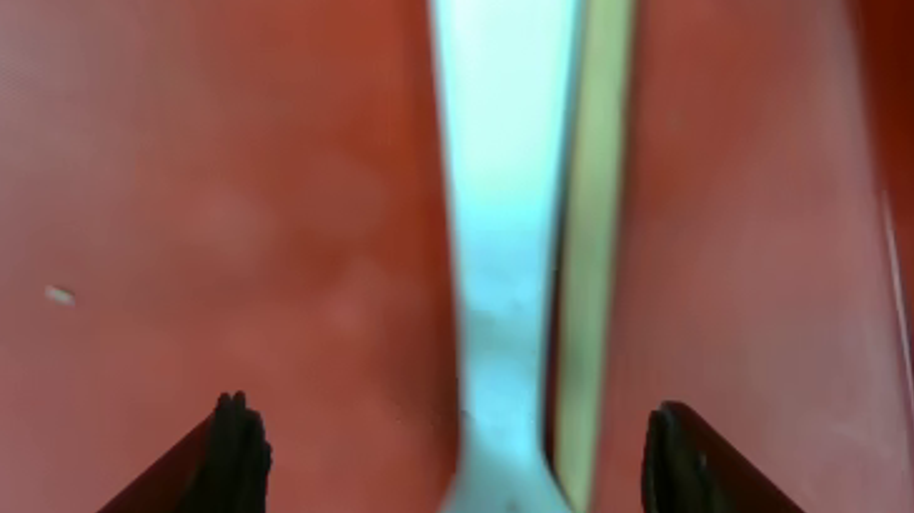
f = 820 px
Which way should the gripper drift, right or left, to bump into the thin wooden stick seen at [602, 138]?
right
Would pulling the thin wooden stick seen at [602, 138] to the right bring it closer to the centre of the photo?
no
